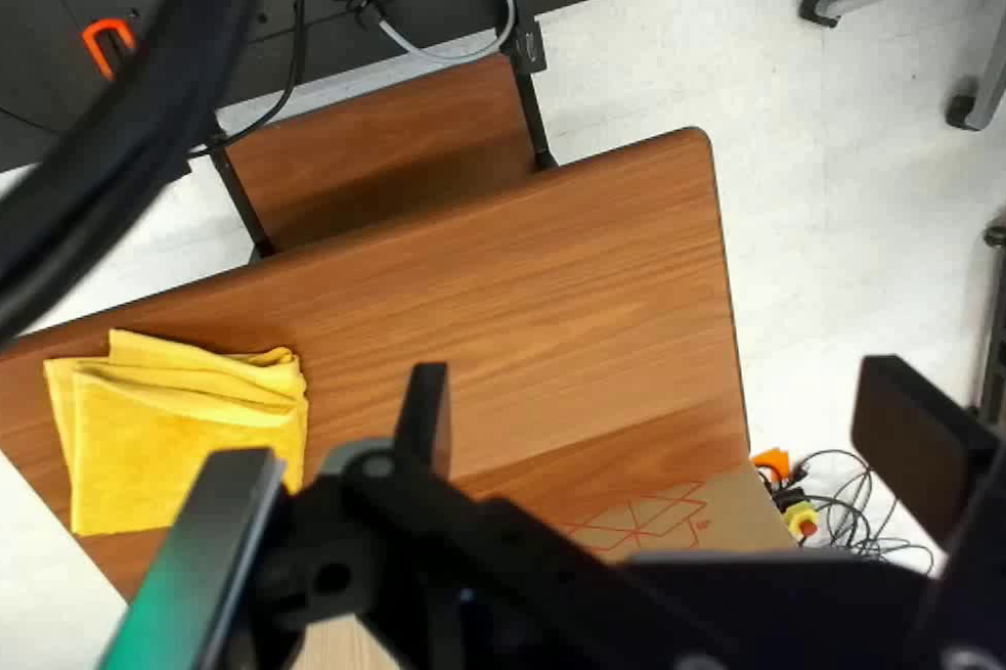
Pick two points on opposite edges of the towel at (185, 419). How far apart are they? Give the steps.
True size ≈ 18.5 cm
Edges: (59, 442), (307, 399)
Size in pixels = √((307 − 59)² + (442 − 399)²) = 252 px
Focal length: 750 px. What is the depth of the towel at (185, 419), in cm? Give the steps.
Distance from the camera = focal length × true size / size in pixels = 750 × 18.5 / 252 = 55.1 cm
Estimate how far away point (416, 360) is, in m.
0.59
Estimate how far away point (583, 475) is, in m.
0.69
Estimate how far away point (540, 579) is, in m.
0.08
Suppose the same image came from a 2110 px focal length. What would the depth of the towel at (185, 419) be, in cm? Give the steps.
Distance from the camera = focal length × true size / size in pixels = 2110 × 18.5 / 252 = 154.9 cm
